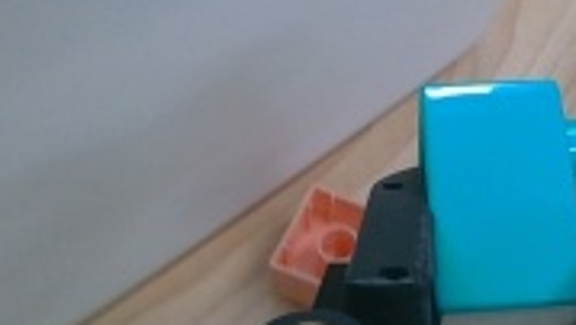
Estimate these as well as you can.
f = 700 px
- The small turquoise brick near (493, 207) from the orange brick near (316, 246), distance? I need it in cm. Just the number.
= 13.2
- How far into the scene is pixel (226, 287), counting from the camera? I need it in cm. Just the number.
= 23.3
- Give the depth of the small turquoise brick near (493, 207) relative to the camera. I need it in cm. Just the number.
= 9.2
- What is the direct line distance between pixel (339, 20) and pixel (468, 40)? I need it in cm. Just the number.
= 9.5
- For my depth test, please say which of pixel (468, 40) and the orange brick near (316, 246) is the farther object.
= pixel (468, 40)
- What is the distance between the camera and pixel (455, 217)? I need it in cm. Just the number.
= 9.3
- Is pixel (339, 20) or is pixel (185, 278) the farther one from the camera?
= pixel (185, 278)
